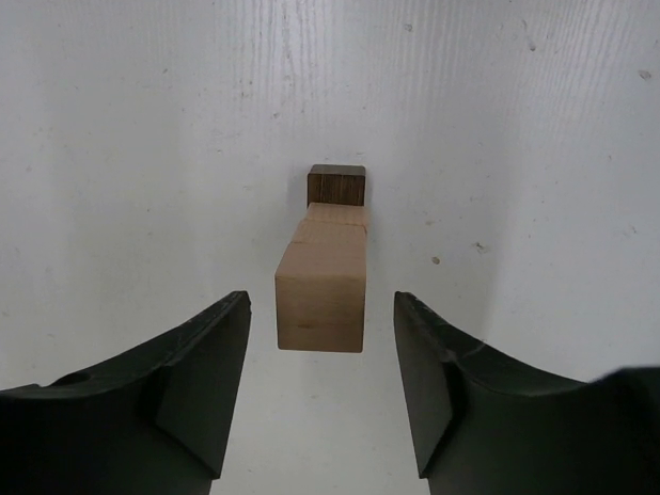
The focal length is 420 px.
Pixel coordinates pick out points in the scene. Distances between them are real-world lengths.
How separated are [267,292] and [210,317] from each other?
153mm

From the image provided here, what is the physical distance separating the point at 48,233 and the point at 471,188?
261 mm

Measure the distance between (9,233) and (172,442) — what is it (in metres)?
0.26

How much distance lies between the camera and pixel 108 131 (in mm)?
239

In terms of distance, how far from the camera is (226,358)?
12.1 centimetres

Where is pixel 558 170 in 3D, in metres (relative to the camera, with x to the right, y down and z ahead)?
(0.127, -0.043, 0.231)

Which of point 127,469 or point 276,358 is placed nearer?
point 127,469

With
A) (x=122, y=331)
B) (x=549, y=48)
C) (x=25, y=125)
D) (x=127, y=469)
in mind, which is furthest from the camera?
(x=122, y=331)

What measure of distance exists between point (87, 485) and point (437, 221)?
217 millimetres

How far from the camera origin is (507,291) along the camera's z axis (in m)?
0.26

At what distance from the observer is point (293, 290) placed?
0.15 meters

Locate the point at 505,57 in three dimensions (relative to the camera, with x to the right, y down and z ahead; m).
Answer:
(0.090, -0.098, 0.213)

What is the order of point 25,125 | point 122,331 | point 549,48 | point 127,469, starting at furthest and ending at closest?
1. point 122,331
2. point 25,125
3. point 549,48
4. point 127,469

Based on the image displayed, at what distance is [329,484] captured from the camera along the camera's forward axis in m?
0.33

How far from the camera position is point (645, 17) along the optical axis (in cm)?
20.3

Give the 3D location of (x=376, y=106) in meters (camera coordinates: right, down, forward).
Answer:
(0.025, -0.076, 0.226)

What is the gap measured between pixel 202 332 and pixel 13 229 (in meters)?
0.24

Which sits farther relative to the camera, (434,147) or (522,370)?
(434,147)

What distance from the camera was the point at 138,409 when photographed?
2.69 inches

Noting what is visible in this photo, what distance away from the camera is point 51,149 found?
24.5 centimetres

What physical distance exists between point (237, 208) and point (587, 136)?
20.0cm

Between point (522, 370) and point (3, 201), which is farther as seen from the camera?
point (3, 201)

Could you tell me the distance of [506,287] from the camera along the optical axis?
258 millimetres
